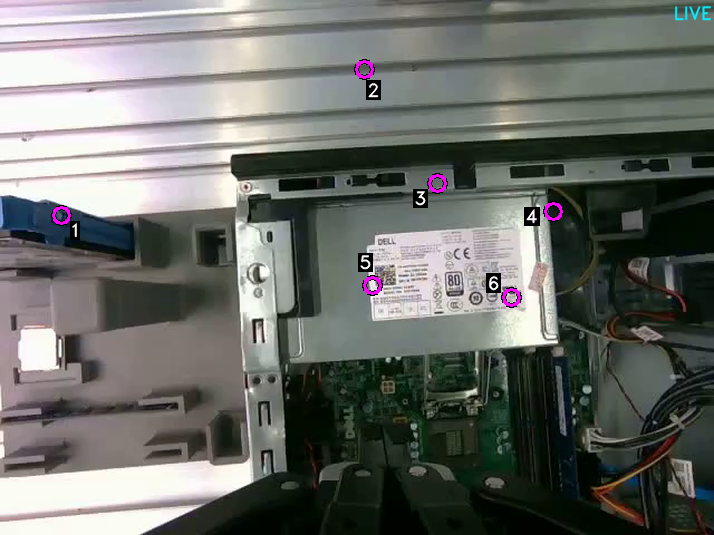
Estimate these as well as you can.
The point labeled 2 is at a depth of 0.385m.
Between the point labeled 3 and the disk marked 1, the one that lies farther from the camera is the disk marked 1.
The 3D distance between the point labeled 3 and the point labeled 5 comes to 0.059m.
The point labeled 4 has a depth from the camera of 0.374m.
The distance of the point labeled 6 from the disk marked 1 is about 0.251m.
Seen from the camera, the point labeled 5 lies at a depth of 0.219m.
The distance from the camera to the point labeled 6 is 0.221m.
